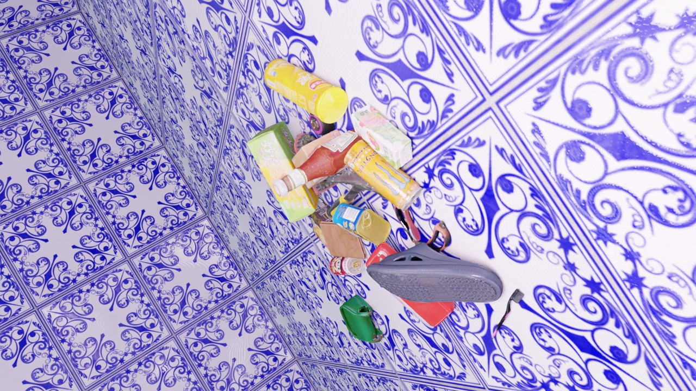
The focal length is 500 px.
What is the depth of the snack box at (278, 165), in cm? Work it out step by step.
Edges: (264, 128), (309, 215)
Physical size across the line of sight ≈ 23.0 cm
Apparent size = √((309 − 264)² + (215 − 128)²) = 98 px
Depth = focal length × physical size ÷ apparent size = 500 × 23.0 ÷ 98 = 117.3 cm
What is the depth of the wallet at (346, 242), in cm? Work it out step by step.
Edges: (321, 230), (367, 256)
Physical size across the line of sight ≈ 13.2 cm
Apparent size = √((367 − 321)² + (256 − 230)²) = 53 px
Depth = focal length × physical size ÷ apparent size = 500 × 13.2 ÷ 53 = 124.5 cm
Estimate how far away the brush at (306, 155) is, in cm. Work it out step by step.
Edges: (317, 138), (317, 194)
Physical size across the line of sight ≈ 13.3 cm
Apparent size = 194 − 138 = 56 px
Depth = focal length × physical size ÷ apparent size = 500 × 13.3 ÷ 56 = 118.8 cm
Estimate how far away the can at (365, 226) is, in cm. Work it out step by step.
Edges: (335, 208), (388, 237)
Physical size across the line of sight ≈ 13.0 cm
Apparent size = √((388 − 335)² + (237 − 208)²) = 60 px
Depth = focal length × physical size ÷ apparent size = 500 × 13.0 ÷ 60 = 108.3 cm
